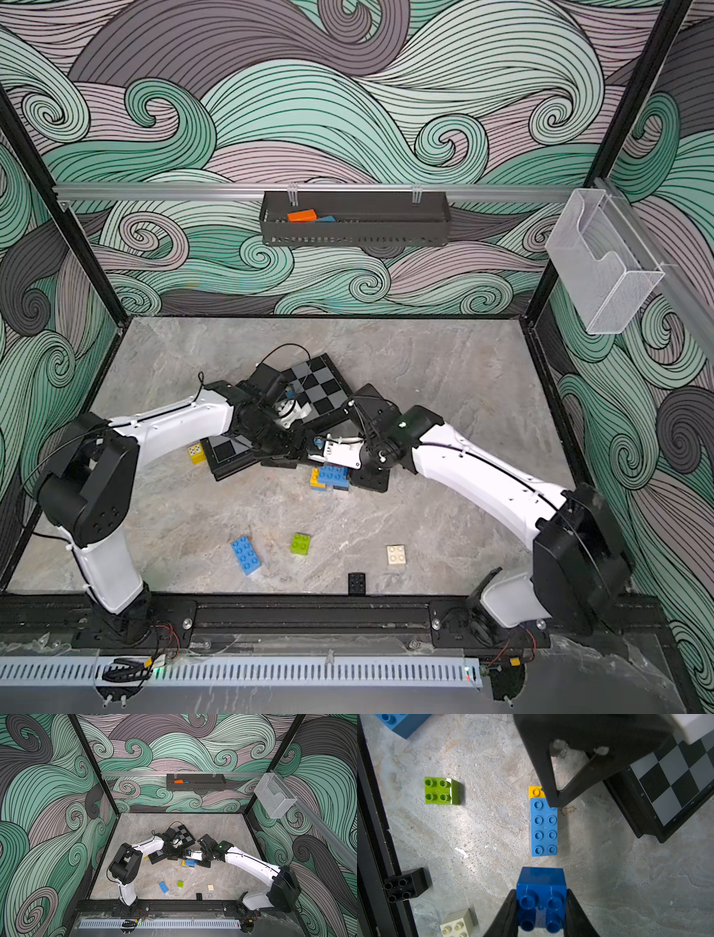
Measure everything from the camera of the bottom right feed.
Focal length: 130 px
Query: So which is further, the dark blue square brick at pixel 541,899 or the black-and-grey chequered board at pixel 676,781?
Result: the black-and-grey chequered board
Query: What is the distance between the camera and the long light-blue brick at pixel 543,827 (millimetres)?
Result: approximately 142mm
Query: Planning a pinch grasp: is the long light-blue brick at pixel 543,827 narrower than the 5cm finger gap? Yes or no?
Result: yes
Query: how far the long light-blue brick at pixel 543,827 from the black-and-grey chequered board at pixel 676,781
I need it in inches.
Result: approximately 8.6in
